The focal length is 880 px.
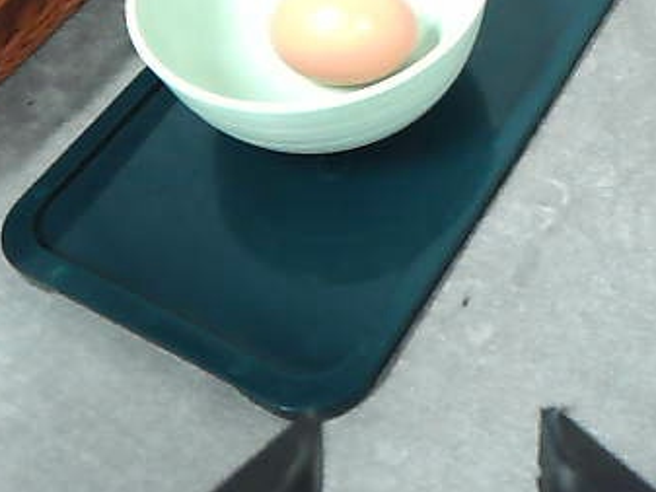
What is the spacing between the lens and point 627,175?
0.32 m

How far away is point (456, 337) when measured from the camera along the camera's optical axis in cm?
30.2

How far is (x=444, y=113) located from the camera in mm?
351

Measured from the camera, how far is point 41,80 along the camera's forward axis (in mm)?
404

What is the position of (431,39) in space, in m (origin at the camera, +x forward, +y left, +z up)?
(0.349, -0.041, 0.083)

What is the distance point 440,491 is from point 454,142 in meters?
0.14

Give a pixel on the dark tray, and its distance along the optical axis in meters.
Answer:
(314, 271), 0.322 meters

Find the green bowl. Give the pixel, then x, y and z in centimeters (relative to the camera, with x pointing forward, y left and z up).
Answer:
(226, 57), at (36.2, 4.1, 7.6)

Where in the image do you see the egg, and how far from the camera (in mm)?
[345, 30], 332 mm

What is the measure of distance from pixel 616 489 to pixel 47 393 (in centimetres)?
25.8

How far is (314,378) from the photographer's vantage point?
11.64 inches

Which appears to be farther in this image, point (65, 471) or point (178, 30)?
point (178, 30)

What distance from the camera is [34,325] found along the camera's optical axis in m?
0.34

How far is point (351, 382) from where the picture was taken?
0.958 ft

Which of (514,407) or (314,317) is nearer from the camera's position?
(514,407)

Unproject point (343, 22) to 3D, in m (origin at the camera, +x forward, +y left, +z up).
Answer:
(0.333, -0.006, 0.085)

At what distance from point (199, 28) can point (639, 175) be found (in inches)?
7.13

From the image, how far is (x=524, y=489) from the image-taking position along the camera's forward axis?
0.27 m

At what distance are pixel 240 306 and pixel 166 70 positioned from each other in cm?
8.6

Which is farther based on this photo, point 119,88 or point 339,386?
point 119,88
